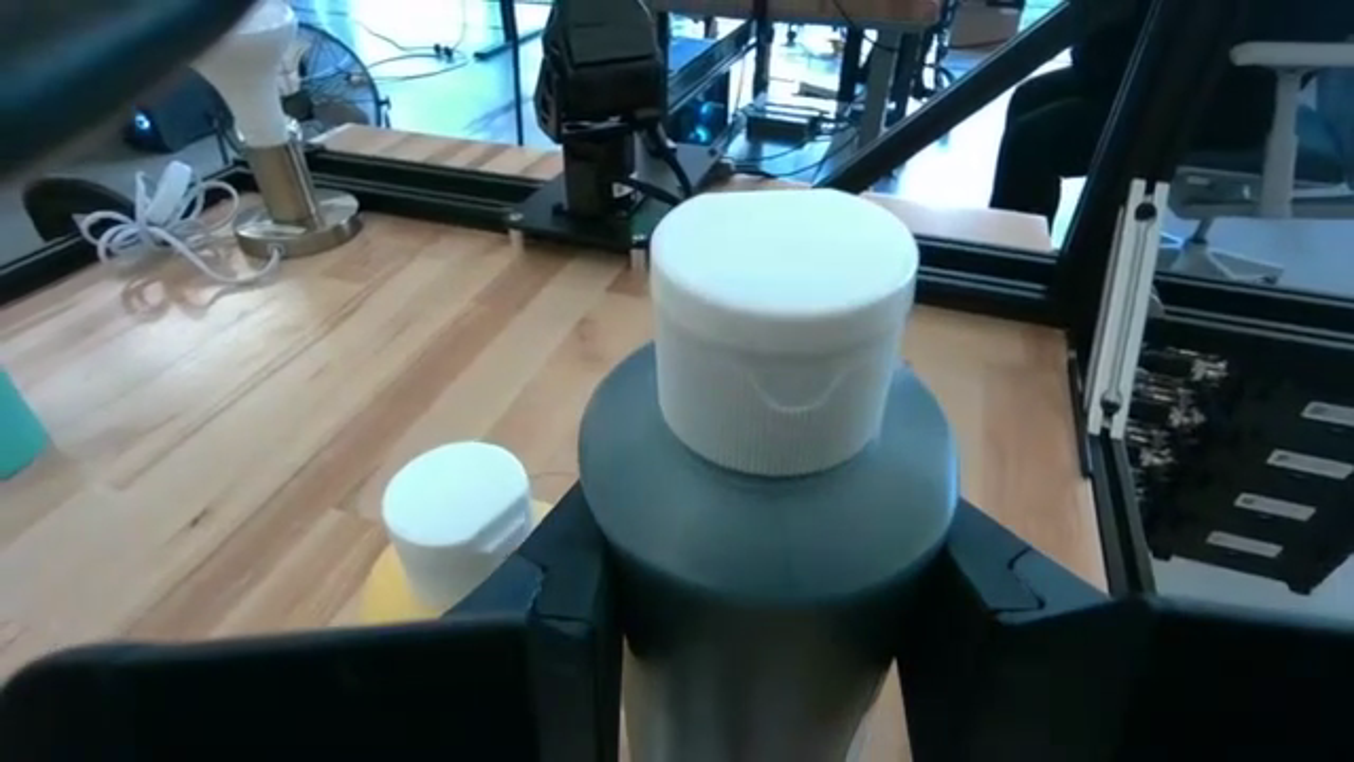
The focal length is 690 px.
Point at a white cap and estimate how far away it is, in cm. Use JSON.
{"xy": [783, 263], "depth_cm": 6.8}
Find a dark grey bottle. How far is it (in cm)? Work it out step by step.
Location: (769, 564)
Endpoints: (614, 553), (934, 553)
Size in pixels = 934 − 614 = 320 px
Physical size ≈ 3.5 cm
Depth = focal length × physical size / size in pixels = 690 × 3.5 / 320 = 7.5 cm
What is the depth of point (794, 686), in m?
0.08
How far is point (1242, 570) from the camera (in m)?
0.54
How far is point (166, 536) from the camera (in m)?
0.33
